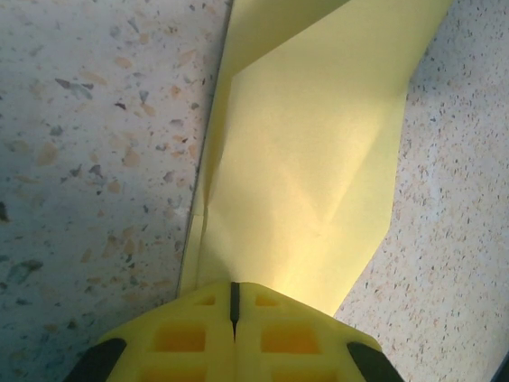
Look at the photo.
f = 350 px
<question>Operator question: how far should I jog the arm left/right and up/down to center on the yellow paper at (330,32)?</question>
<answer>2.9 cm right / 6.2 cm up</answer>
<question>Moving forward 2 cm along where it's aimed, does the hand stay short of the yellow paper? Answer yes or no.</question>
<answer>yes</answer>
